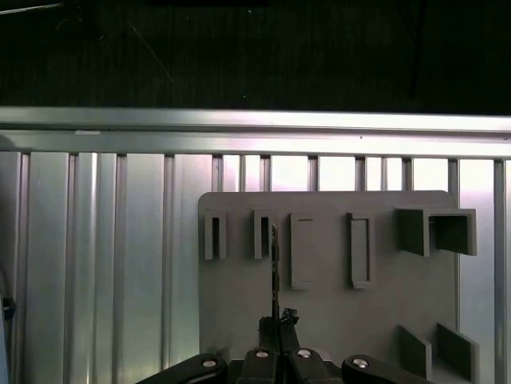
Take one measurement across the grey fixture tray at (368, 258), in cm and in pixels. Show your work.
Physical size ≈ 21.0 cm
Edges: (200, 287), (456, 287)
Apparent size = 456 - 200 = 256 px
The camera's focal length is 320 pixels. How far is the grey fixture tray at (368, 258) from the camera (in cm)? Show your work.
Distance from the camera = focal length * physical size / apparent size = 320 * 21.0 / 256 = 26.2 cm
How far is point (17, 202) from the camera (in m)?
0.253
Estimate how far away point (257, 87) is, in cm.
107.0
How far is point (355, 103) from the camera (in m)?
1.074
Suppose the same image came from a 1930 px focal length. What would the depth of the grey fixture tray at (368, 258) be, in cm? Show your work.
Distance from the camera = focal length * physical size / apparent size = 1930 * 21.0 / 256 = 158.3 cm
